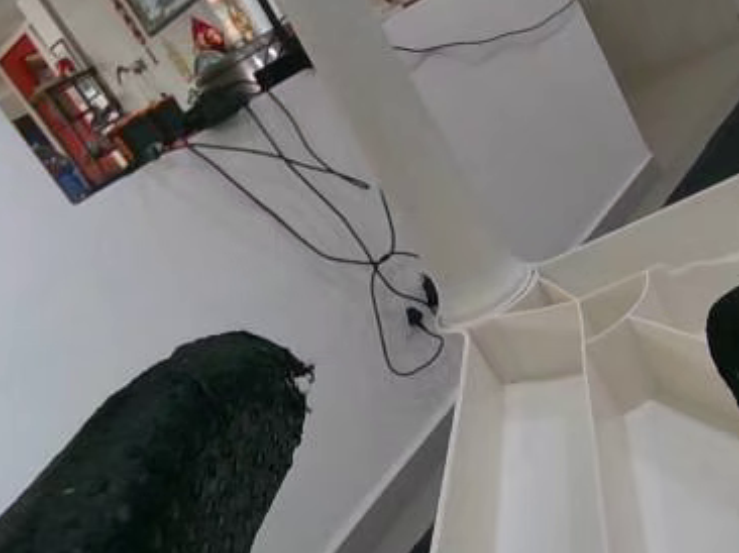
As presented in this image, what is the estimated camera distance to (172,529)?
7.3cm

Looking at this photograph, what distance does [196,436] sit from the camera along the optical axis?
0.264 feet

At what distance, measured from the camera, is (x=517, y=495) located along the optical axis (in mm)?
255

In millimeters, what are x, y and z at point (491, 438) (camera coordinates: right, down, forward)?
(42, 56, 279)

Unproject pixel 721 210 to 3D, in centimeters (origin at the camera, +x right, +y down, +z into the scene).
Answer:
(13.8, -2.6, 30.6)

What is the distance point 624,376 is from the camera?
0.854ft

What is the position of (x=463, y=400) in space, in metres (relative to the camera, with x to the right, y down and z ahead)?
(0.033, 0.043, 0.282)

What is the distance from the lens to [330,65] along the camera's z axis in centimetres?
32.7

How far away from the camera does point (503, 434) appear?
28.7 centimetres

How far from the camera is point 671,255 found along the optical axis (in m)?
0.316

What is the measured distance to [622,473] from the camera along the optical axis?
23.0 cm

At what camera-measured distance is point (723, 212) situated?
30.6 centimetres

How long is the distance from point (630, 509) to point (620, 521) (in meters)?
0.010
